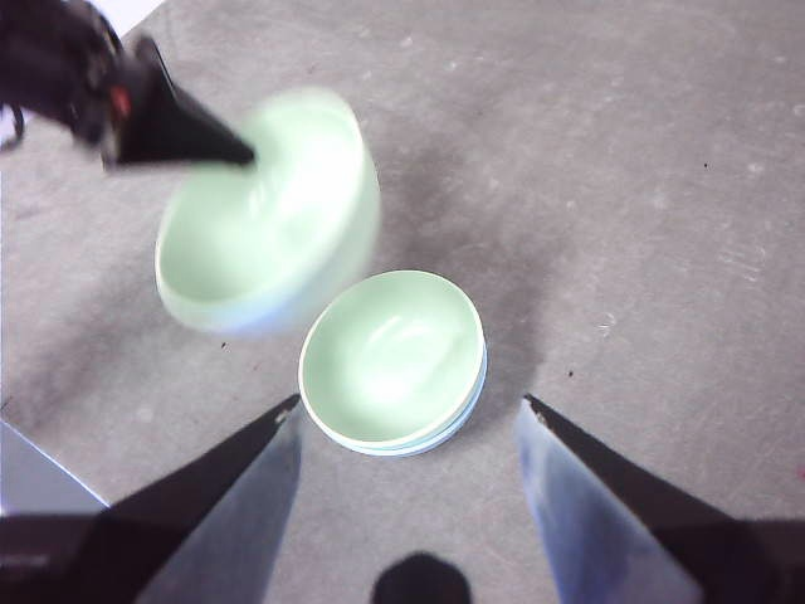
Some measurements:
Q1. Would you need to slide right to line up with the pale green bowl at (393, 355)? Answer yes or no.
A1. no

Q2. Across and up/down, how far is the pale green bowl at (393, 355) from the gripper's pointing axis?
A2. left: 0.01 m and down: 0.13 m

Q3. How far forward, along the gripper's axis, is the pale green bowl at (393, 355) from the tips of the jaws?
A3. approx. 0.29 m

